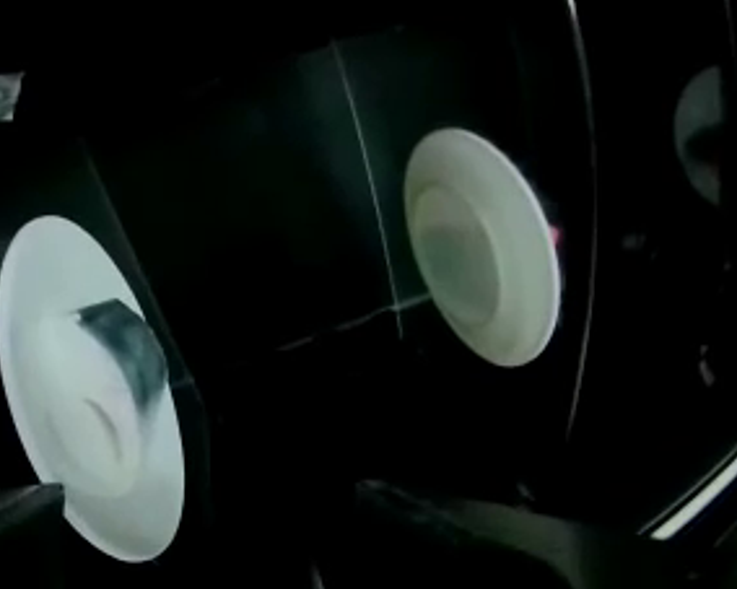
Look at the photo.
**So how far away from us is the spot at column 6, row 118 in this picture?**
Somewhere near 9.2cm.

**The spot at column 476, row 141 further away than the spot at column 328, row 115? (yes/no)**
no

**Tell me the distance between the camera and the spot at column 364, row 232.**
35.5cm.

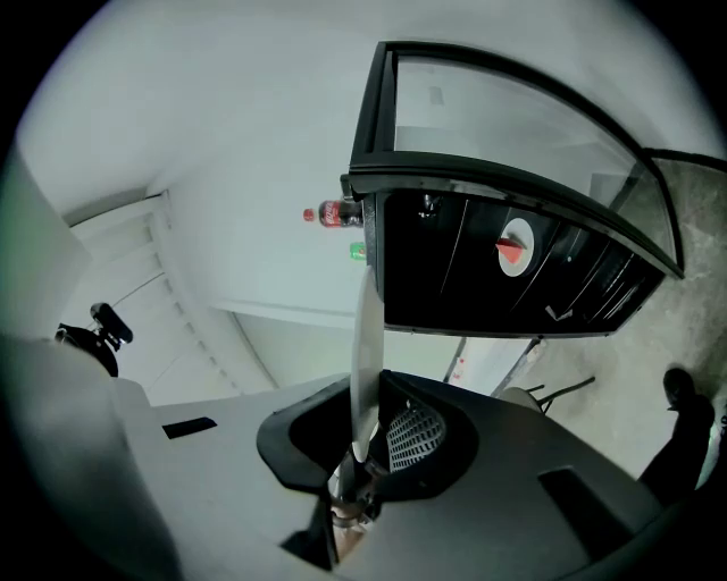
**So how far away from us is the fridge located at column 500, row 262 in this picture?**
Somewhere near 43.1cm.

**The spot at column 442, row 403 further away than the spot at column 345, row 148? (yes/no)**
no

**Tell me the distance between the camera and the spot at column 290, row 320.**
101.9cm.

